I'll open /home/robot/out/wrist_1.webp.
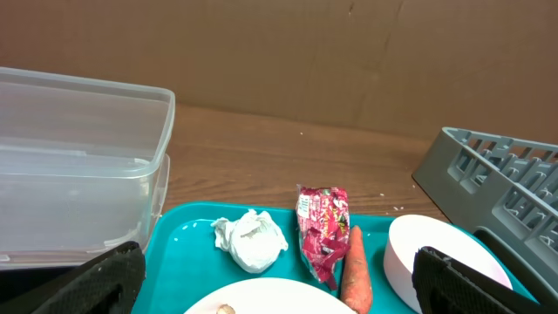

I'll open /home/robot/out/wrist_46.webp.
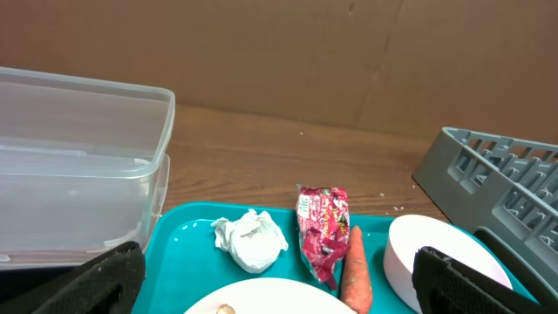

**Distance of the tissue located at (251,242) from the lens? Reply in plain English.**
27.8 cm or so.

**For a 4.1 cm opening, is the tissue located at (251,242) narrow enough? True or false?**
False

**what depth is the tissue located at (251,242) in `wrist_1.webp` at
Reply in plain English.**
About 27.8 cm.

